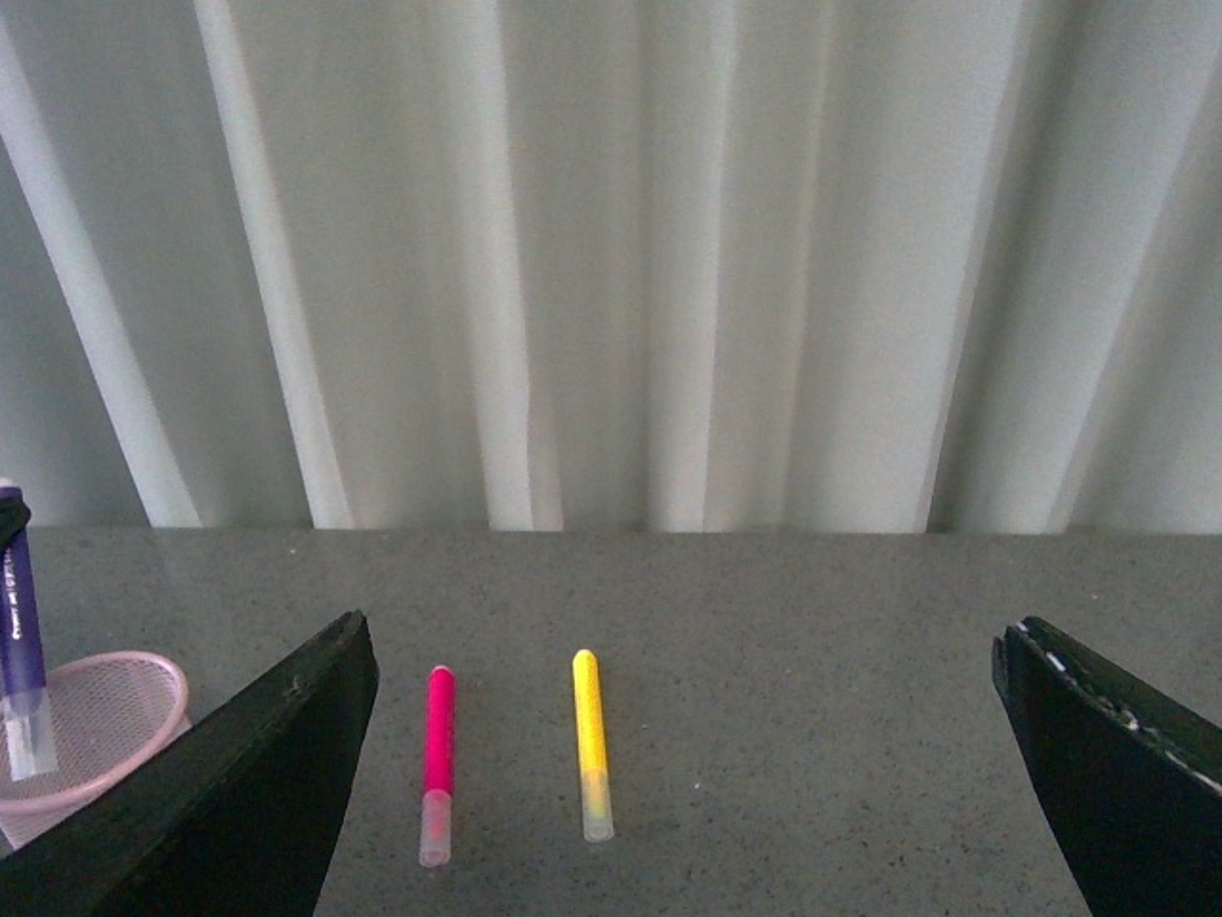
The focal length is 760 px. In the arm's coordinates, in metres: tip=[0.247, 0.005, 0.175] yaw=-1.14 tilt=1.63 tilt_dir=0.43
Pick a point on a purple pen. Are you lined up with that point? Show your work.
Purple pen: pixel (20, 650)
Spot straight below the gripper: below the picture
Offset right in the picture ≈ -0.289 m
Offset up in the picture ≈ 0.195 m
Picture right, in the arm's axes = (cos(yaw), sin(yaw)) = (cos(-1.14), sin(-1.14)) = (0.418, -0.909)
Picture up, in the arm's axes = (-sin(yaw), cos(yaw)) = (0.909, 0.418)
Move = offset right · picture right + offset up · picture up = -0.289 · (0.418, -0.909) + 0.195 · (0.909, 0.418) = (0.056, 0.344) m
New position = tip + move = (0.247, 0.005) + (0.056, 0.344) = (0.303, 0.349) m
Length of the move = √(0.056² + 0.344²) = 0.349 m
Lined up (within 0.02 m)? 0.349 ≥ 0.02, so no
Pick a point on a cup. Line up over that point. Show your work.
Cup: pixel (86, 717)
Spot straight below the gripper: below the picture
Offset right in the picture ≈ -0.282 m
Offset up in the picture ≈ 0.205 m
Picture right, in the arm's axes = (cos(yaw), sin(yaw)) = (cos(-1.14), sin(-1.14)) = (0.418, -0.909)
Picture up, in the arm's axes = (-sin(yaw), cos(yaw)) = (0.909, 0.418)
Move = offset right · picture right + offset up · picture up = -0.282 · (0.418, -0.909) + 0.205 · (0.909, 0.418) = (0.068, 0.342) m
New position = tip + move = (0.247, 0.005) + (0.068, 0.342) = (0.315, 0.347) m
Length of the move = √(0.068² + 0.342²) = 0.349 m
Lined up already (within 0.02 m)? 0.349 ≥ 0.02, so no
